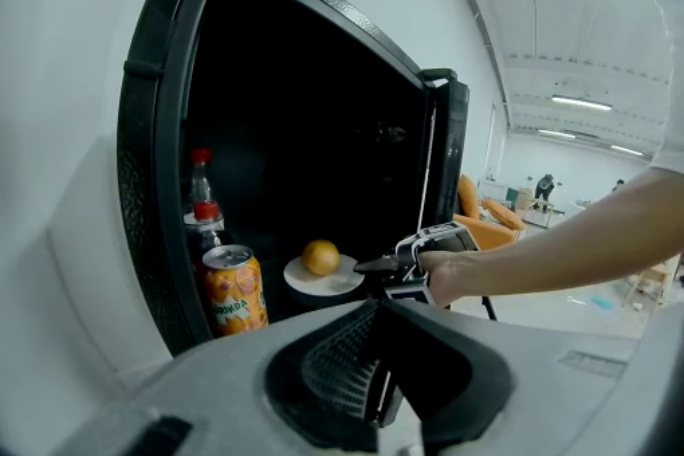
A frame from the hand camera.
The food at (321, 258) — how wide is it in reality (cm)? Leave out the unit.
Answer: 7.0
